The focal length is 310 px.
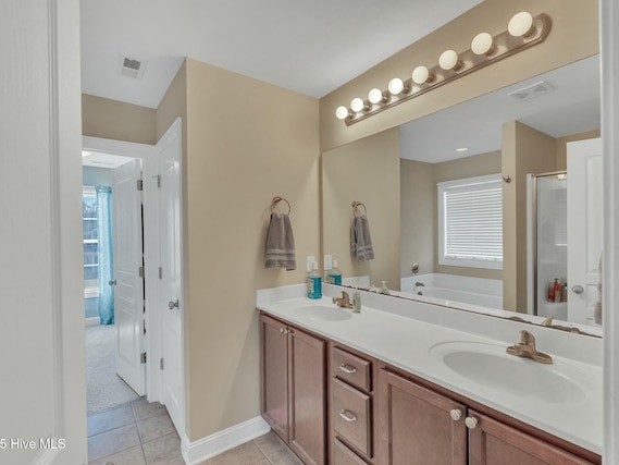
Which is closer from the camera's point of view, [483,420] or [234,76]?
[483,420]

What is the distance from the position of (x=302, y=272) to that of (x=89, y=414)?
198 cm

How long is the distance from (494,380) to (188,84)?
2264 millimetres

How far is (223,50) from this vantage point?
1856 millimetres

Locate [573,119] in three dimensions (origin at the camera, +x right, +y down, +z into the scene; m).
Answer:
(1.05, -0.45, 1.20)

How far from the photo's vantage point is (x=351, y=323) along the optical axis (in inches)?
68.3

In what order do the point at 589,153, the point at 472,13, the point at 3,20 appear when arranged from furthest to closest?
1. the point at 472,13
2. the point at 589,153
3. the point at 3,20

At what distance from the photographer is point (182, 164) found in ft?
6.49

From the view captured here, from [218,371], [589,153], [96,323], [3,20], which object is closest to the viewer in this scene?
[3,20]

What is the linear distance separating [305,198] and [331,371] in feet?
4.33

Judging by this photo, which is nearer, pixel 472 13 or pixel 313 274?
pixel 472 13

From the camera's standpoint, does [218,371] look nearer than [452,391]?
No

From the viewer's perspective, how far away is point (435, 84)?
165 centimetres

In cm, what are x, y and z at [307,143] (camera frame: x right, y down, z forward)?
(-2, -72, 246)

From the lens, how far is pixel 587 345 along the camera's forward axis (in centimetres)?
114

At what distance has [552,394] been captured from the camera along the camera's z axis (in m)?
1.11

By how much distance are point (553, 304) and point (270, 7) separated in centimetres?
188

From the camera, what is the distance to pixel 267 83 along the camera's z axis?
2.24 m

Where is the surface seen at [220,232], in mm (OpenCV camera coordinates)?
(-589, 0, 2031)

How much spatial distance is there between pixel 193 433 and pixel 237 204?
4.85ft

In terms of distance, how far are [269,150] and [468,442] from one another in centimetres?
197

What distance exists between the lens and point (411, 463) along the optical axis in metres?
1.16

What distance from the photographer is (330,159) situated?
2.45 m
